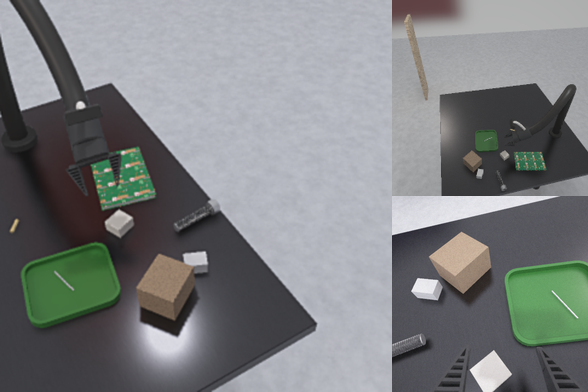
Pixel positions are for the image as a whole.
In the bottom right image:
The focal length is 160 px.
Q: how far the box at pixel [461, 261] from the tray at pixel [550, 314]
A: 0.180 m.
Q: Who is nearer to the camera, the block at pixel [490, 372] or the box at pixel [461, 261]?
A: The block.
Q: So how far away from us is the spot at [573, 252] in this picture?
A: 0.346 m.
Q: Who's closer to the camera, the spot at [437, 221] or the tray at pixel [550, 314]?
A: The tray at pixel [550, 314].
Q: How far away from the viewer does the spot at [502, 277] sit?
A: 0.330 m.
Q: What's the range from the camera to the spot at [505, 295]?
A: 0.307 m.
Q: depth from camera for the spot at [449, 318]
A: 0.294 m.
